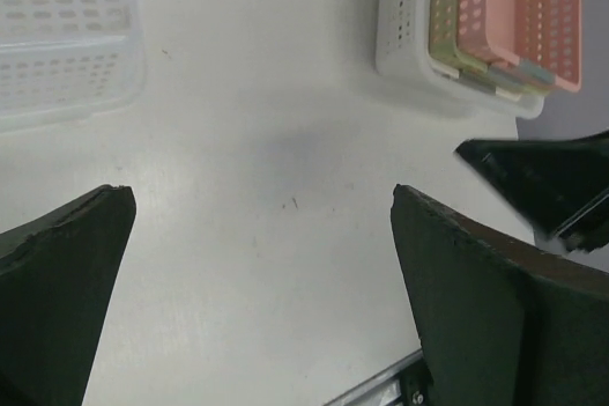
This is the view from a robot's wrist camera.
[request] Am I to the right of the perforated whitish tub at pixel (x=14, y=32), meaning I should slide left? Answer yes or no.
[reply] Yes.
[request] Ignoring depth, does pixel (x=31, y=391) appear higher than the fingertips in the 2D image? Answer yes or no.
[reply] No.
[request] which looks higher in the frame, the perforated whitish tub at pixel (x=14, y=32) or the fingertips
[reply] The perforated whitish tub at pixel (x=14, y=32).
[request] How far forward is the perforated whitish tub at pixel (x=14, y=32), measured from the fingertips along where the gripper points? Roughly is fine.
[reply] 15 centimeters.
